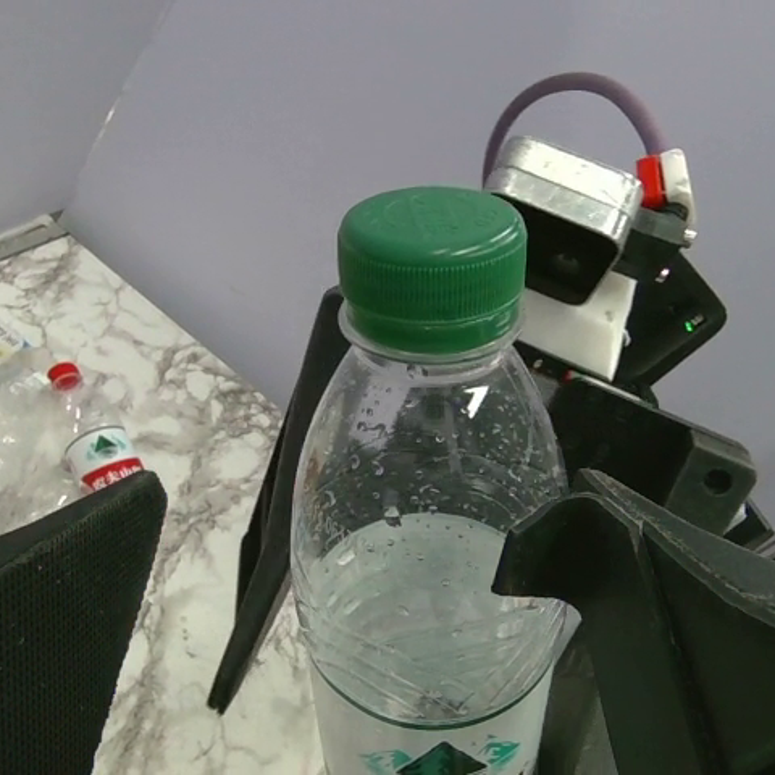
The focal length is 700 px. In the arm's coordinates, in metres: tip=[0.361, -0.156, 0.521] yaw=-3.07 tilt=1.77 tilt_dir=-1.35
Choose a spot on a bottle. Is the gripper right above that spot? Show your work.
Bottle: at (431, 464)
Where the gripper would land: (359, 483)
Gap right in the image: about 0.000 m
Gap up in the image: about -0.015 m (measured parallel to the ground, though from here the point appears above the landing spot)
Image right, in the arm's axes = (cos(yaw), sin(yaw)) = (cos(-3.07), sin(-3.07)) = (-0.997, -0.072)
Image up, in the arm's axes = (-sin(yaw), cos(yaw)) = (0.072, -0.997)
Move = gap right * image right + gap up * image up = 0.000 * (-0.997, -0.072) + (-0.015) * (0.072, -0.997) = (-0.001, 0.015) m
Target = tip + move = (0.361, -0.156) + (-0.001, 0.015) = (0.360, -0.141) m
Distance to move = sqrt((-0.001)^2 + 0.015^2) = 0.015 m
Lined up (within 0.02 m)? 0.015 < 0.02, so yes
